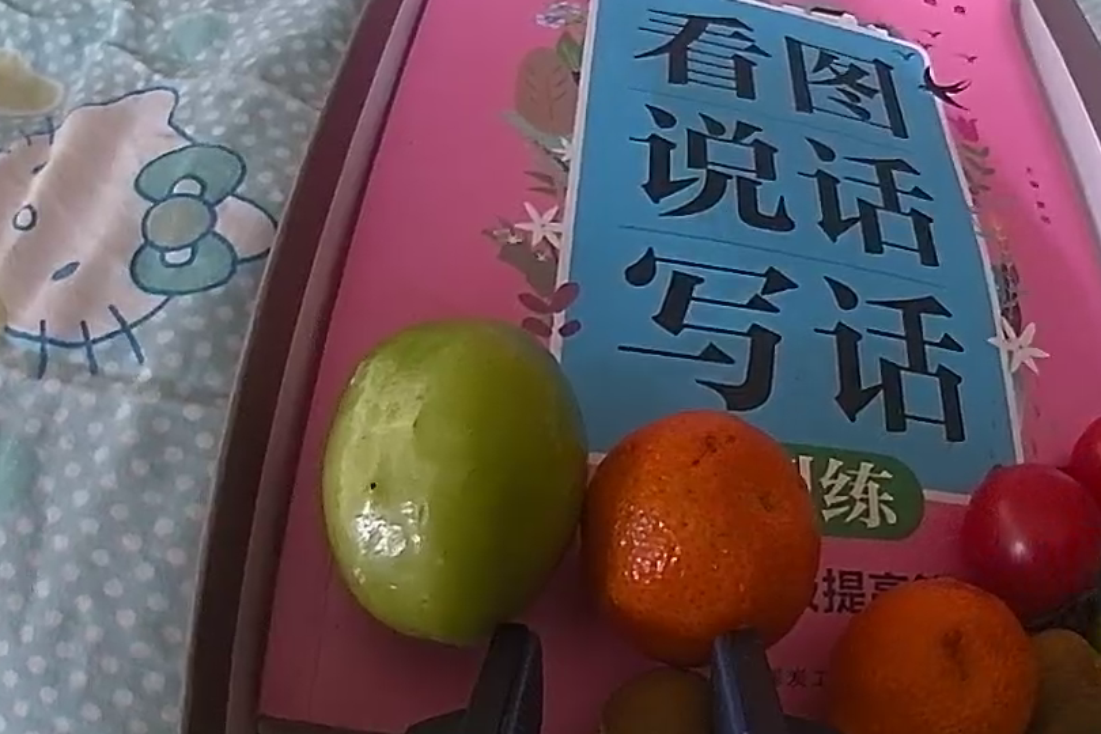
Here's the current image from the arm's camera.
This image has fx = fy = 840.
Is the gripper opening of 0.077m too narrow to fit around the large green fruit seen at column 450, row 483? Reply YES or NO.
NO
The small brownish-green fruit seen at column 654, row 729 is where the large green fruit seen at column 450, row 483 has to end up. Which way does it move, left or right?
right
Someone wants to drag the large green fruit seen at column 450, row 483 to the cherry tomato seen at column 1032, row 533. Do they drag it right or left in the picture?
right
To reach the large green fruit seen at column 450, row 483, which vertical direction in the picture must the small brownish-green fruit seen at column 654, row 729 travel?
up
